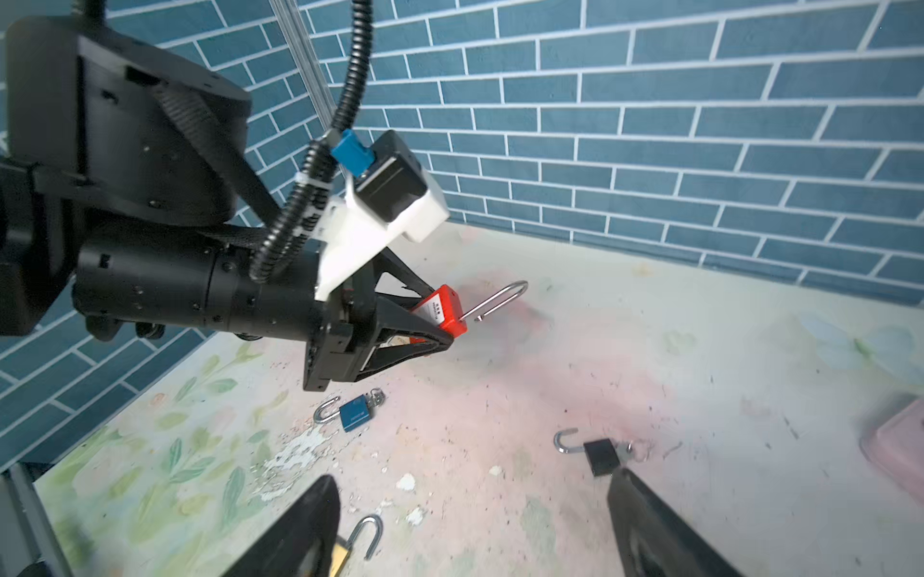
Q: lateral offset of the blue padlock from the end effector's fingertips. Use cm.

left by 15 centimetres

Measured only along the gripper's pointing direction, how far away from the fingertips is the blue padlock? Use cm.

25 centimetres

